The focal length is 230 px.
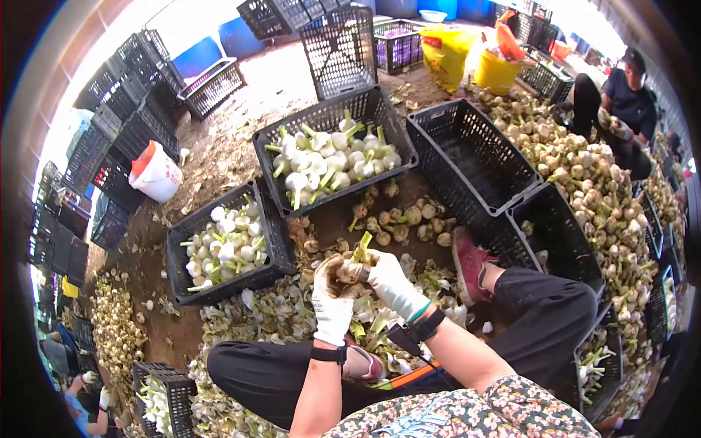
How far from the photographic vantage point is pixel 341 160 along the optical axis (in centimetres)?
69.6

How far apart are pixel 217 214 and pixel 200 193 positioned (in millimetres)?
344

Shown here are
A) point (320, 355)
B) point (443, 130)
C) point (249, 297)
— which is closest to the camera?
point (320, 355)

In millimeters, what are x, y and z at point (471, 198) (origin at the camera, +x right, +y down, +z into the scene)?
(324, -90, 595)

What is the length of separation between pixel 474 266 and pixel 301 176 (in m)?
0.580

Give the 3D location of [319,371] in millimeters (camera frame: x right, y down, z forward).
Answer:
(-67, 236, 313)

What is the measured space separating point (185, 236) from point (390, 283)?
0.800 meters

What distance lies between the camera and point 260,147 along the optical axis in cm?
61.4

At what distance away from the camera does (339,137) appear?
71.7 centimetres

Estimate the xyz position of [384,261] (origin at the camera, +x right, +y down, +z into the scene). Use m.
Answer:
(0.042, 0.056, 0.384)

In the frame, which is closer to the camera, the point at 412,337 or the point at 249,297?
the point at 412,337

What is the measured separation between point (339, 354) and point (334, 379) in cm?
4.8

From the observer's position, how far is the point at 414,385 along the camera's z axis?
1.439 feet

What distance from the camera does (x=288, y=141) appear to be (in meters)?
0.648

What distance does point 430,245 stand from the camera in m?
0.760

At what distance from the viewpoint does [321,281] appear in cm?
37.0

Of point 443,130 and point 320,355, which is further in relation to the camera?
point 443,130

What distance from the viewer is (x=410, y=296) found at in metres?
0.342

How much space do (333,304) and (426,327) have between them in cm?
15.7

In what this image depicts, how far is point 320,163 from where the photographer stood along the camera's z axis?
0.654 meters

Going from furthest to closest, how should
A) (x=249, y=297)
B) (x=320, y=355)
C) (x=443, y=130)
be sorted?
(x=443, y=130) → (x=249, y=297) → (x=320, y=355)

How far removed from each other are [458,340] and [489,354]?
0.060 metres
